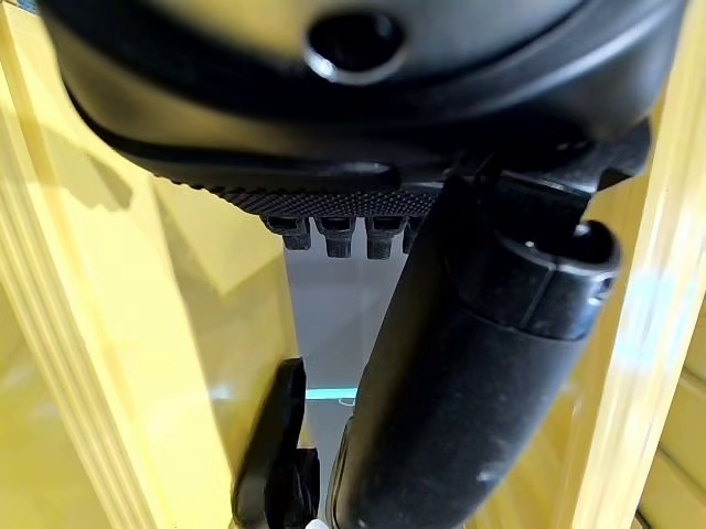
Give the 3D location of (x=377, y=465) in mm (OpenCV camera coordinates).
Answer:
(2, 44, 78)

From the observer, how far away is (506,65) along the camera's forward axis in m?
0.040

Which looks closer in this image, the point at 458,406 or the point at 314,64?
the point at 314,64

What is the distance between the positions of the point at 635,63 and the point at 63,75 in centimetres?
7.8

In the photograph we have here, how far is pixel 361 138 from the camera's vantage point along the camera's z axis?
0.048 metres

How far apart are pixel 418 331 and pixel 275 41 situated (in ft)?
0.163

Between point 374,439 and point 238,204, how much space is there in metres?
0.071

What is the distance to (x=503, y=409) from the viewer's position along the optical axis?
6.2 cm

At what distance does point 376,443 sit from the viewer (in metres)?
0.077

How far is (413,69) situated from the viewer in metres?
0.042

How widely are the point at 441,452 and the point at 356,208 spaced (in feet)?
0.206

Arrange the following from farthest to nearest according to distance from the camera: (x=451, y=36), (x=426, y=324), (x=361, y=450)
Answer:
1. (x=361, y=450)
2. (x=426, y=324)
3. (x=451, y=36)

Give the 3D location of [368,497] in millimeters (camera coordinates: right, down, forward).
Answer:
(0, 55, 84)

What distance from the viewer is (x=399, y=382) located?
68 mm

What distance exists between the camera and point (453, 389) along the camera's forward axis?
0.062 meters

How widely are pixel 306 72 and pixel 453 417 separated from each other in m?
0.063

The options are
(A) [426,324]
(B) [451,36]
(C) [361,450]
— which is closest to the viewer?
(B) [451,36]

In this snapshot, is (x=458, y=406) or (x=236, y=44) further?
(x=458, y=406)

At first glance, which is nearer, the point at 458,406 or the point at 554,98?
the point at 554,98

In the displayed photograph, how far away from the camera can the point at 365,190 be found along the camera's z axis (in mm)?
68

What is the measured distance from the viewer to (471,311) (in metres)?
0.056

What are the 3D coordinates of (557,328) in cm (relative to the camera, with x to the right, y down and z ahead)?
(3.0, 0.8, 5.3)
